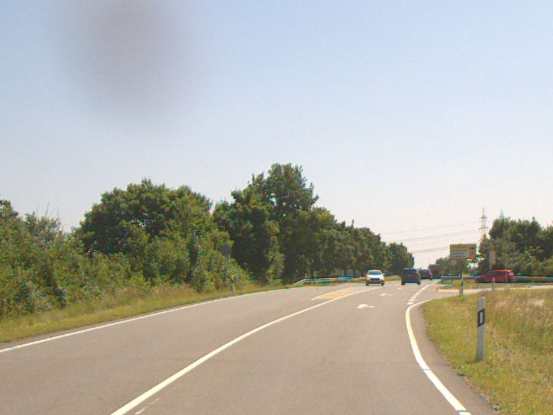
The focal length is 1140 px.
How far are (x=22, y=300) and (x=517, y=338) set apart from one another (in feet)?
56.9

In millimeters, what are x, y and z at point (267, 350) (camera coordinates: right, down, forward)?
(-170, 2582, 21745)

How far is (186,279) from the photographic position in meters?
72.2

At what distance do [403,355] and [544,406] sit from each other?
7244 millimetres

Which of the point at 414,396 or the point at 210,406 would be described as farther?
the point at 414,396

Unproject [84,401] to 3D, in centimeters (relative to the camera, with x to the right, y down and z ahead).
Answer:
(-213, 206, 1276)

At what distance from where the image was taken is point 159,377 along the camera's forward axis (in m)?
16.0

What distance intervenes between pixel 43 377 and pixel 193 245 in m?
56.4

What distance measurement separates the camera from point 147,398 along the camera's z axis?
44.0ft

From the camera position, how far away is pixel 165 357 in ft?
64.4

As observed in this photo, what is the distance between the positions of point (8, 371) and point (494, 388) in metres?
6.96

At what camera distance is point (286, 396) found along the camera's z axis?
13.8 m

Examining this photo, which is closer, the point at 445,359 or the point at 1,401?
the point at 1,401

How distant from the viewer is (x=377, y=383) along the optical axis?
50.1 feet

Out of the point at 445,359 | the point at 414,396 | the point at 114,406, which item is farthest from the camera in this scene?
the point at 445,359

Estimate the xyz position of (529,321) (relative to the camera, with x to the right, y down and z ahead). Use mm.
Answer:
(5570, 2402, 24944)

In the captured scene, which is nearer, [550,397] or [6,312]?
[550,397]

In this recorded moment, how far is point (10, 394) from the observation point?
13.9m

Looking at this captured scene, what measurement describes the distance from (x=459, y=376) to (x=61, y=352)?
24.7 ft

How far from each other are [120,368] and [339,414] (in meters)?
5.97

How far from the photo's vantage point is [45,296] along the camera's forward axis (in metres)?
40.3

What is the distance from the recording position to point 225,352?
818 inches

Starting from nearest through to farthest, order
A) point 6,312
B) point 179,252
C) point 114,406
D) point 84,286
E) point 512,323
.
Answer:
point 114,406
point 512,323
point 6,312
point 84,286
point 179,252
